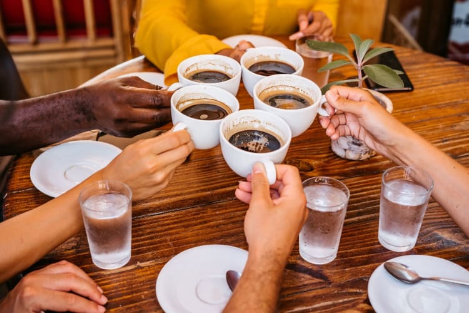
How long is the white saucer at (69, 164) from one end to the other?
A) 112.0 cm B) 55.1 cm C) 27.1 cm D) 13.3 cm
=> D)
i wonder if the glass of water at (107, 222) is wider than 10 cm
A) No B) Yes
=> A)
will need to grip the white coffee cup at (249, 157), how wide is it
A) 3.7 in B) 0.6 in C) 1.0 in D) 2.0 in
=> A)
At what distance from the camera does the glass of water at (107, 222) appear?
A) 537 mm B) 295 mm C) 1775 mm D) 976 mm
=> D)
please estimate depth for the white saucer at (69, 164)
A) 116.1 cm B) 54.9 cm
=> A)
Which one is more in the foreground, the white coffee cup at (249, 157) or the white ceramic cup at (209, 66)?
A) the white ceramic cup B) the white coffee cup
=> B)
